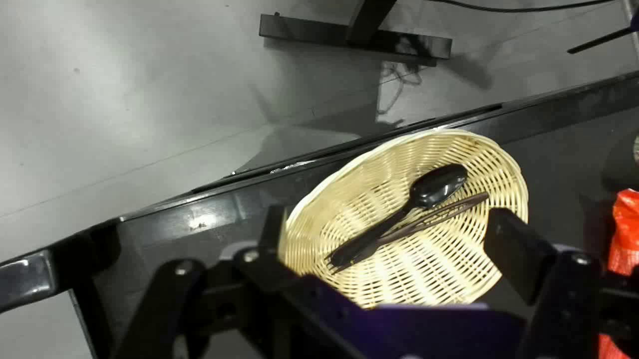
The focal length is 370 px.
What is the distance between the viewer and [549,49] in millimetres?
1175

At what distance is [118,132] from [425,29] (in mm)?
998

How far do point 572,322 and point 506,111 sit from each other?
33.4 cm

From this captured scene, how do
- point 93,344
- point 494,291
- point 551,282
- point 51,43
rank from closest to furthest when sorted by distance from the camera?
1. point 551,282
2. point 93,344
3. point 494,291
4. point 51,43

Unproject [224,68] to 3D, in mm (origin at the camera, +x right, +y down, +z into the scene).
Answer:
(-290, -339, 1111)

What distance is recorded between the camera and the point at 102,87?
1.100 m

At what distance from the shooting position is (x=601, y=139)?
38.0 cm

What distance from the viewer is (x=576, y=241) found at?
386mm

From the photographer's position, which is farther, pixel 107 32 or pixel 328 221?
pixel 107 32

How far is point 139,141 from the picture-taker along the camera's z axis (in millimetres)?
1119

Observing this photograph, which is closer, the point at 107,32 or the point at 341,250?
the point at 341,250

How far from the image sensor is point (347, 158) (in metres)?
0.365

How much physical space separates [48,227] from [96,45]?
1.894 ft

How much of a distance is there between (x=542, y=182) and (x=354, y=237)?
0.205m

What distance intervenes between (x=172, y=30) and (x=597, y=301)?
1221 millimetres

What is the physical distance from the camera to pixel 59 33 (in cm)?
108.0

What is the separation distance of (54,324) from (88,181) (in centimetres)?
47.2

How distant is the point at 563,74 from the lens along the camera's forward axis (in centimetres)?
118.3

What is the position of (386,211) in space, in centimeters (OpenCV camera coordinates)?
(6.5, 3.1, 36.2)

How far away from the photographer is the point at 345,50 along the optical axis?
1.128 m

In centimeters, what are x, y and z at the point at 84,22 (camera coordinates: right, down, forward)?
(-69.5, -46.6, 107.9)

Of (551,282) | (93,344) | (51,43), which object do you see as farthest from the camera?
(51,43)

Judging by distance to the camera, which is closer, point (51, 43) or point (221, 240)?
point (221, 240)
